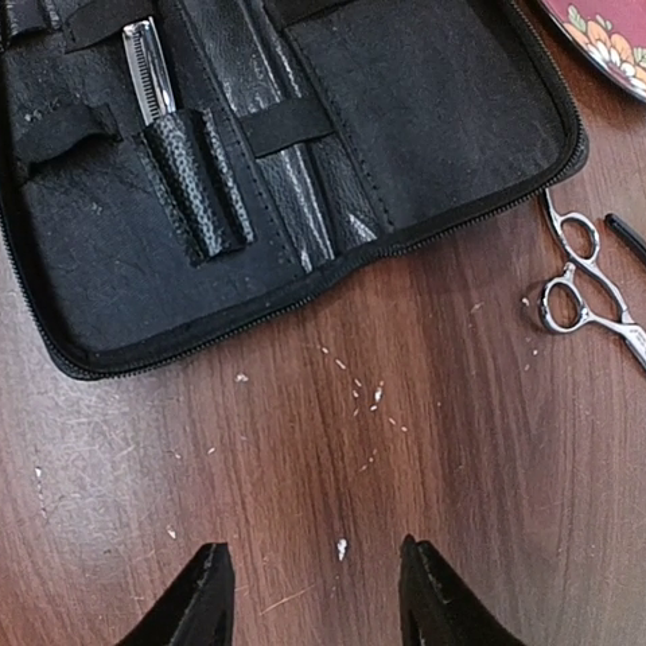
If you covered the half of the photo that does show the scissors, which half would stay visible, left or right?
left
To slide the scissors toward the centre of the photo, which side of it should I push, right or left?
right
